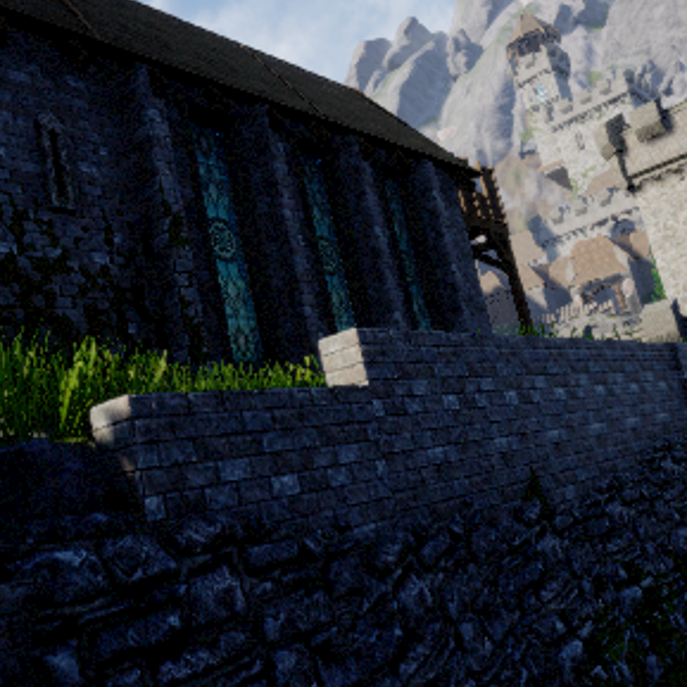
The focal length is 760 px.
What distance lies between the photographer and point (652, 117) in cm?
4584

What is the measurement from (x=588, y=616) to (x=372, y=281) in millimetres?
8770

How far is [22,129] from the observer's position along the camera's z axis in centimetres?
1070

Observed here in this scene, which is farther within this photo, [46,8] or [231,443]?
[46,8]

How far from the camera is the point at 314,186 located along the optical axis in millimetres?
16415

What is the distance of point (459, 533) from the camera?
8.20m

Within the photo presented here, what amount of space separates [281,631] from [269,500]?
1028 mm

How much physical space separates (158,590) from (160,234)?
26.6ft

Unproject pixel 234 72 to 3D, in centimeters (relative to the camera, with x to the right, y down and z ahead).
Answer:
(-232, -554, 1541)

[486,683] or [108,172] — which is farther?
[108,172]

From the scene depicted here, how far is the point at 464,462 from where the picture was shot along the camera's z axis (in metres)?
8.81

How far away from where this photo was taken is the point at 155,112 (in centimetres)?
1245

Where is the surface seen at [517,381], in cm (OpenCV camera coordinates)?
(213, 49, 1040)

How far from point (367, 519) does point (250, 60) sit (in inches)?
523

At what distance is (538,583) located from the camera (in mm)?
9099

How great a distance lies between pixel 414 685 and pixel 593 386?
22.5 ft

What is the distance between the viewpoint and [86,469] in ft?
17.0

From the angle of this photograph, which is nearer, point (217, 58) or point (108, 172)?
point (108, 172)

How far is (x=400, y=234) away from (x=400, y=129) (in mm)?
3717

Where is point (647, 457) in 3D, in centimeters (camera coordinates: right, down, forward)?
(469, 182, 1322)

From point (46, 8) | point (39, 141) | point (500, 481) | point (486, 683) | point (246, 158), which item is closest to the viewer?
point (486, 683)

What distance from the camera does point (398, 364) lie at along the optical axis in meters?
8.30

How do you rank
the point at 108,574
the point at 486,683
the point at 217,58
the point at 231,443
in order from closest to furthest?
the point at 108,574 < the point at 231,443 < the point at 486,683 < the point at 217,58
